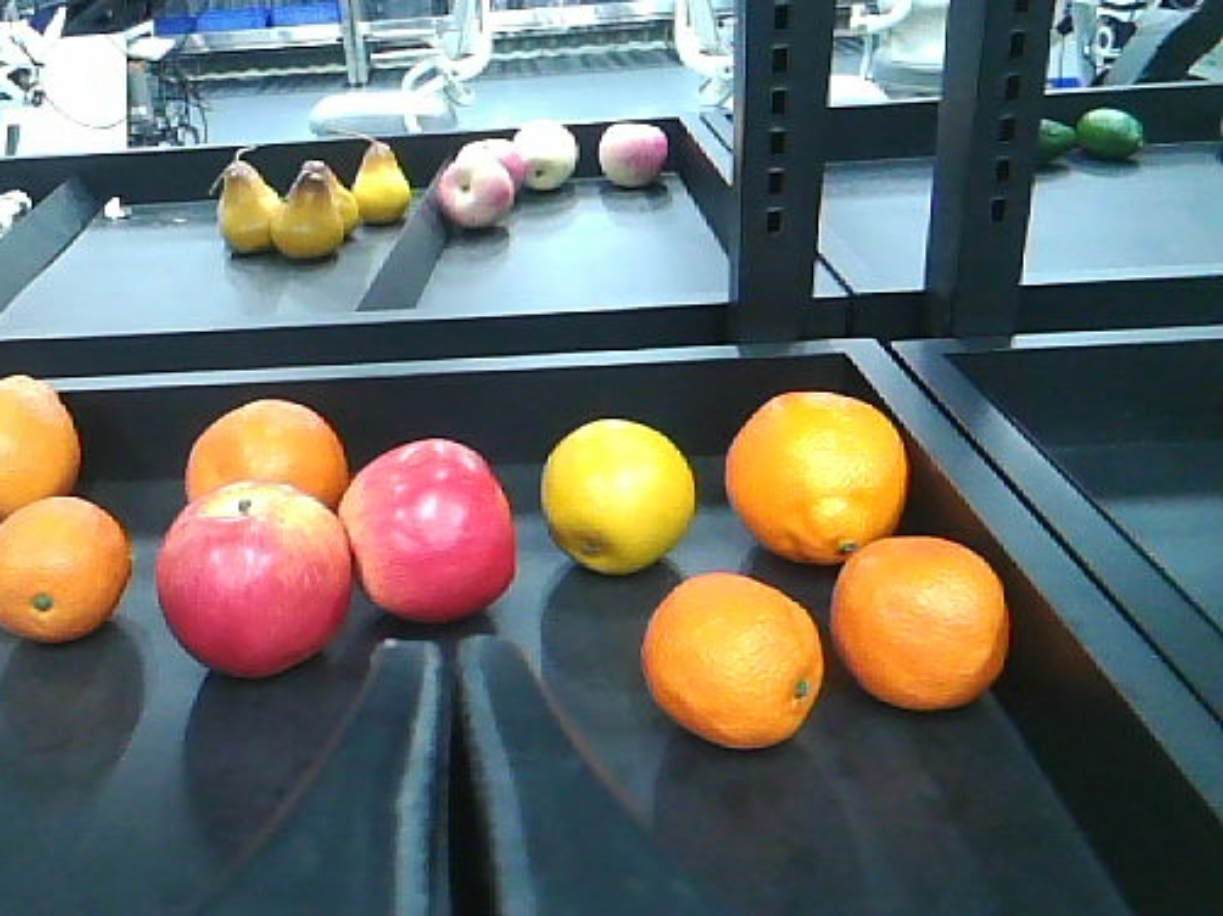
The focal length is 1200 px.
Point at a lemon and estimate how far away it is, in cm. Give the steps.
Location: (620, 493)
Edge pixels: (561, 439), (671, 549)
Size in the image = √((671 − 561)² + (549 − 439)²) = 156 px
Real size ≈ 8.4 cm
Depth = focal length × real size ÷ size in the image = 1200 × 8.4 ÷ 156 = 64.6 cm
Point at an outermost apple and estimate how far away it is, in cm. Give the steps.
Location: (257, 554)
Edge pixels: (157, 579), (352, 579)
Size in the image = 352 − 157 = 195 px
Real size ≈ 9.4 cm
Depth = focal length × real size ÷ size in the image = 1200 × 9.4 ÷ 195 = 57.8 cm
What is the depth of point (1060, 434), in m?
0.778
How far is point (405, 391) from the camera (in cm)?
79.8
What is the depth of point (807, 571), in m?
0.662
